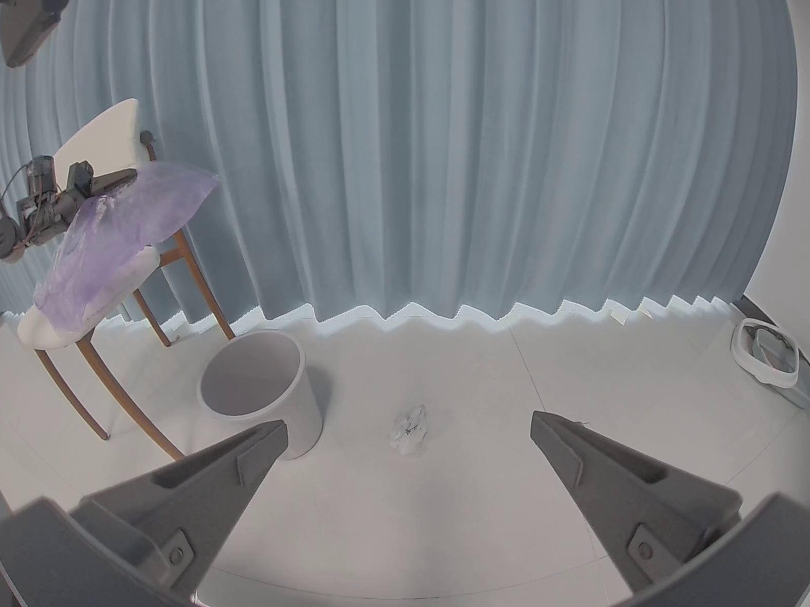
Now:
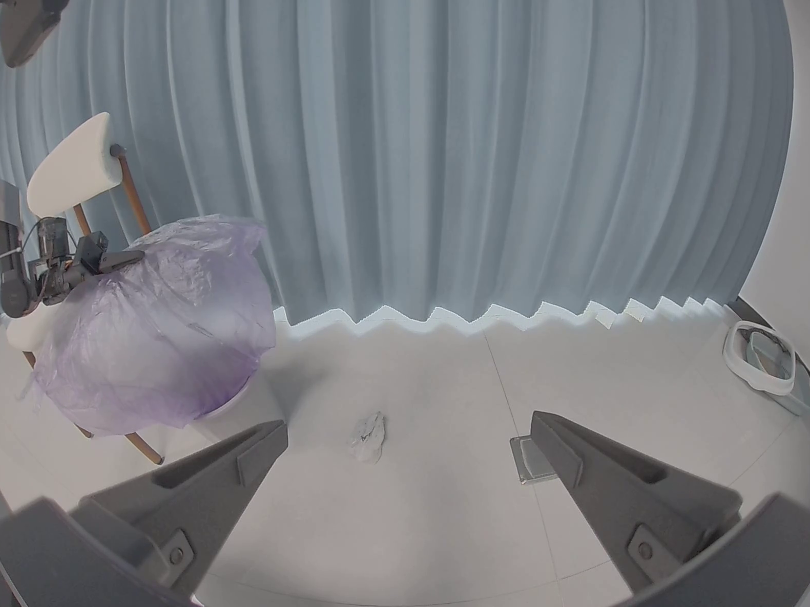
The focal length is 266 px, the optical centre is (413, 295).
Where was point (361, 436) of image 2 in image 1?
[405, 430]
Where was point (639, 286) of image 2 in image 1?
[653, 285]
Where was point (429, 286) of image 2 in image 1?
[459, 284]
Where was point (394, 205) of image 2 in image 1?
[428, 203]
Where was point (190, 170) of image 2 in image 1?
[221, 162]
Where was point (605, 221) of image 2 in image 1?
[625, 223]
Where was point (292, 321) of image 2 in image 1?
[320, 318]
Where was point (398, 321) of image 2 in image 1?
[425, 318]
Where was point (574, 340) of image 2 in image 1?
[593, 336]
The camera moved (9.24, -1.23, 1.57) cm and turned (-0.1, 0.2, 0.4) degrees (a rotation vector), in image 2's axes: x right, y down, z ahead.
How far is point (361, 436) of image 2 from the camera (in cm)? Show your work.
Same point in image 1: (405, 430)
Lens distortion: too large to triangulate
Estimated depth: about 52.3 cm
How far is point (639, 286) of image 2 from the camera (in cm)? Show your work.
Same point in image 1: (653, 285)
Lens distortion: too large to triangulate
Estimated depth: about 81.6 cm
